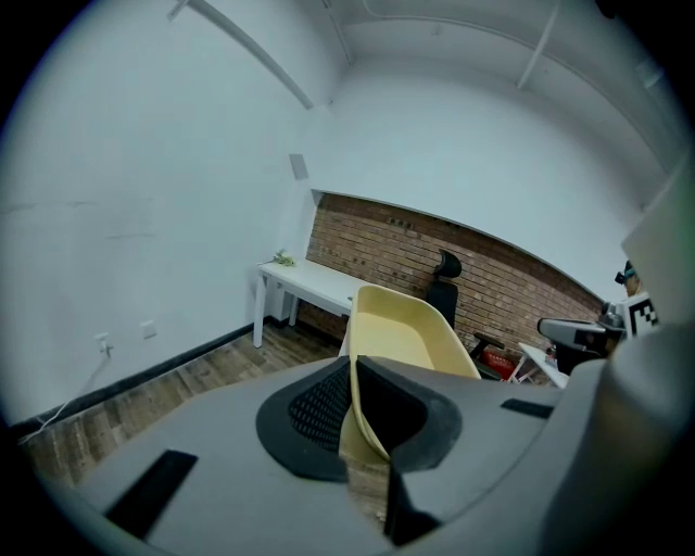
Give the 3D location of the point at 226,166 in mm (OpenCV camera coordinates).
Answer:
(-740, -669, 744)

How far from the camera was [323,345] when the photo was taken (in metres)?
1.585

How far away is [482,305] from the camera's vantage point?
1.130 metres

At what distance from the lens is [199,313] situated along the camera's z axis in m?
0.896

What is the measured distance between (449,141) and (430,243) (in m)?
0.828

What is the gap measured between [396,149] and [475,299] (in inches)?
53.06

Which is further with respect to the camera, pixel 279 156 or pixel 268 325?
pixel 268 325

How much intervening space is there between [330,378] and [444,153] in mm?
1495

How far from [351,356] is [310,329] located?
1.738 meters

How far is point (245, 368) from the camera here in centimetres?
103.4

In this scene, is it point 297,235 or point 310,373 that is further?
point 297,235

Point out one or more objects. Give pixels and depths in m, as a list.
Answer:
- container (408, 332): 0.188 m

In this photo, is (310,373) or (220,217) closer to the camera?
(310,373)

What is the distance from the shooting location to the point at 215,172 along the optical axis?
702mm

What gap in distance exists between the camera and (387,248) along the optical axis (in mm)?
1343

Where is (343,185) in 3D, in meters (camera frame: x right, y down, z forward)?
(-0.041, -0.749, 1.232)

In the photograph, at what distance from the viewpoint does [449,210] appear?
3.334 feet

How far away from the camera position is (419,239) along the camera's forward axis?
124.8 centimetres
